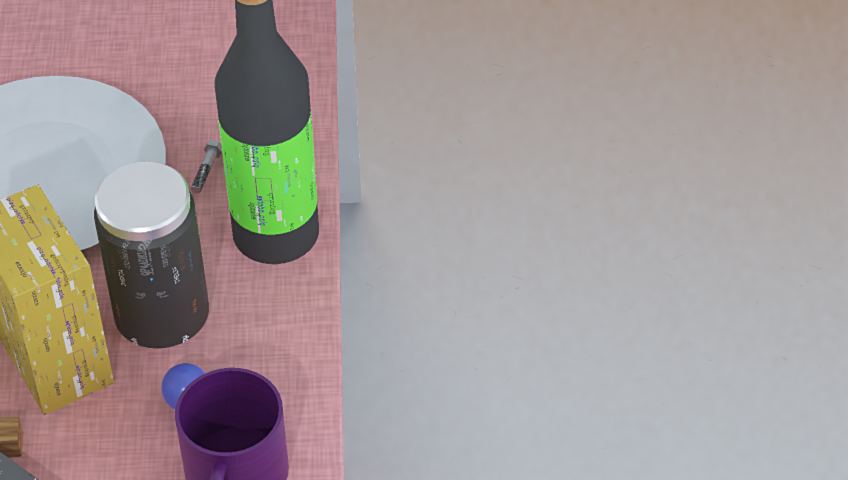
**Depth estimate for the jar at 151,254, please. (in cm)**
160 cm.

**Which one is less deep in the scene, the bolt at 206,164 or the surface at 18,263?**
The surface at 18,263.

**Depth to the box at 48,304, please. (in cm)**
156 cm.

**ok so the surface at 57,85 and the surface at 387,408, which one is further away from the camera in this shot**
The surface at 387,408.

**Depth difference? the surface at 411,172 vs. the surface at 181,183. (in cm)**
122 cm.

**Please tell me the depth of the surface at 219,445 as seen from the camera. (in cm)**
163 cm.

